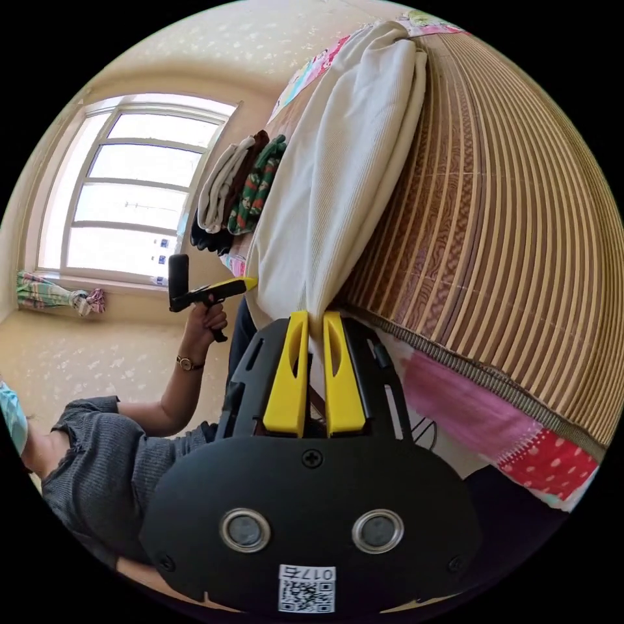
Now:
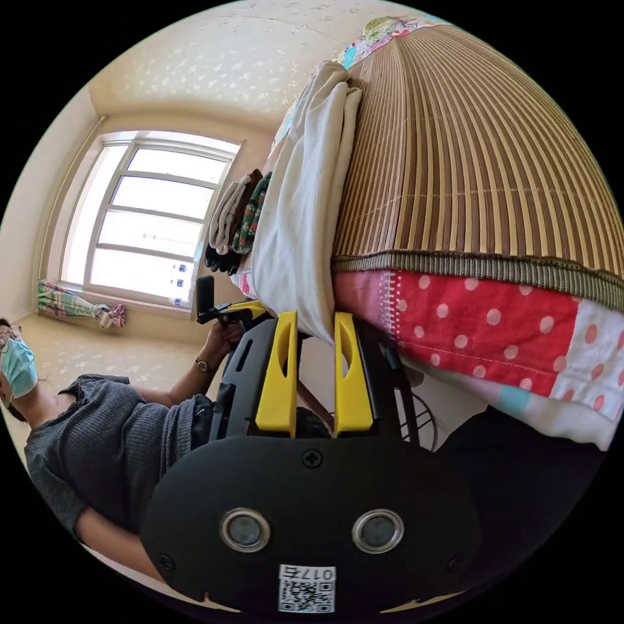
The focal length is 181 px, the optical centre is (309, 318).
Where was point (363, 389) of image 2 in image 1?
moved
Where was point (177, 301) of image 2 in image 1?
[159, 280]
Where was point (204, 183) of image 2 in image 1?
[191, 147]
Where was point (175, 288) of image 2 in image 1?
[157, 265]
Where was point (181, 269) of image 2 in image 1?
[163, 244]
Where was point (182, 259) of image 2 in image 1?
[164, 233]
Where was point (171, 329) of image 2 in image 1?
[154, 310]
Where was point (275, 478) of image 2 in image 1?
on the gripper
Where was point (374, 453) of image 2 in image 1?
on the gripper
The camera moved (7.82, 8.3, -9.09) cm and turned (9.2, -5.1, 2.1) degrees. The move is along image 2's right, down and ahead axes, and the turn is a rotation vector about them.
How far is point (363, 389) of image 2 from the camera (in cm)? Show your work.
Same point in image 1: it moved, so can't triangulate
Estimated depth ~ 7.0 cm
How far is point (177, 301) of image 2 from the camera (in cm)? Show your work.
Same point in image 1: (159, 280)
Lens distortion: too large to triangulate
Estimated depth ~ 137.3 cm
